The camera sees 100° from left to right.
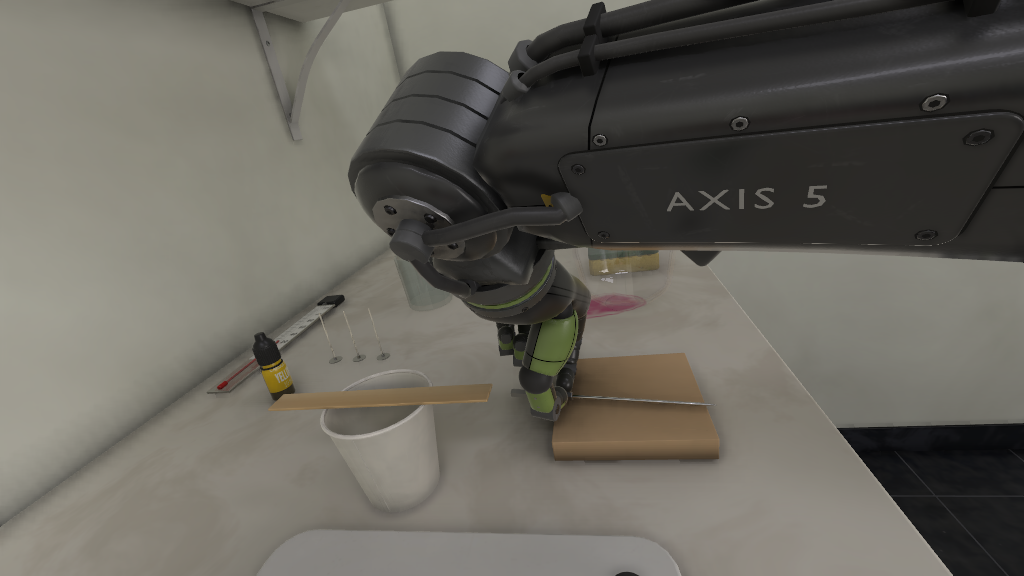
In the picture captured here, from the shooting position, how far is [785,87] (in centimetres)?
9.3

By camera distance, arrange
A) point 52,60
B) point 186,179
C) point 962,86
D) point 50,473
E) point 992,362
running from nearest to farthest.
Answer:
point 962,86 < point 50,473 < point 52,60 < point 186,179 < point 992,362

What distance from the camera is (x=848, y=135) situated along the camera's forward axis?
9.2 centimetres

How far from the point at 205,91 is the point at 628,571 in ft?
2.233

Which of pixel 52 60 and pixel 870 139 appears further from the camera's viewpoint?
pixel 52 60

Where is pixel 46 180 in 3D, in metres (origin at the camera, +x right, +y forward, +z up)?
(-0.409, 0.380, 0.094)

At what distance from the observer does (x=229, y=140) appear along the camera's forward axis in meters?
0.579

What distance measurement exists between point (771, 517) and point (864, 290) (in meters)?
1.240

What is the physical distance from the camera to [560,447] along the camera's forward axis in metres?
0.293

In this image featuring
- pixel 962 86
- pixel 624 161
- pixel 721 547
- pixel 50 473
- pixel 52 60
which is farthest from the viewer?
pixel 52 60

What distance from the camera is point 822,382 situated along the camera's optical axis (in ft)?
4.212

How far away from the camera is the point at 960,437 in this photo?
127.4 cm

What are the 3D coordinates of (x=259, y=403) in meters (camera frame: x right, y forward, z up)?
(-0.255, 0.436, -0.116)

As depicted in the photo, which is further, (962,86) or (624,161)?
(624,161)

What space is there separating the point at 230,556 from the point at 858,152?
0.363m

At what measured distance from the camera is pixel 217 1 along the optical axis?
58.1 centimetres

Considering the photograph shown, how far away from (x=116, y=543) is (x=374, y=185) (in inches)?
13.22

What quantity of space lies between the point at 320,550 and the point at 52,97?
467 millimetres

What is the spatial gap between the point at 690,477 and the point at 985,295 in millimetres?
1414

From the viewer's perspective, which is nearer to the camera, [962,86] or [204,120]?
[962,86]

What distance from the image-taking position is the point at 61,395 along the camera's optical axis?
1.234ft

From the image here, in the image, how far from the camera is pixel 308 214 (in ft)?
2.376

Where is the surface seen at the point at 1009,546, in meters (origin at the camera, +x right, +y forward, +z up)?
(1.180, 1.026, -0.613)
